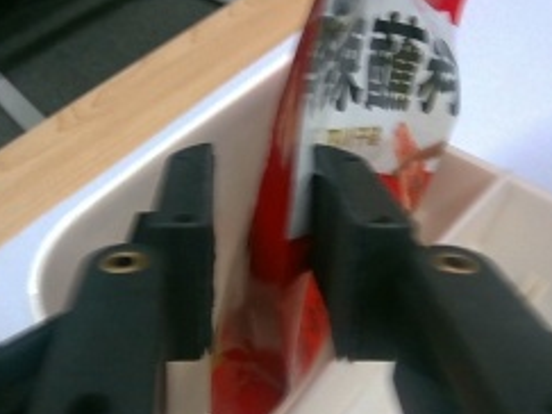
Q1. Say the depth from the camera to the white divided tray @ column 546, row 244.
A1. 21.5 centimeters

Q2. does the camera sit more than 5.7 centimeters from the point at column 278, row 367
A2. yes

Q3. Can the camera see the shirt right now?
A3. no

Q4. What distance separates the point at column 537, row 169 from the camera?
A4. 24.3 centimeters

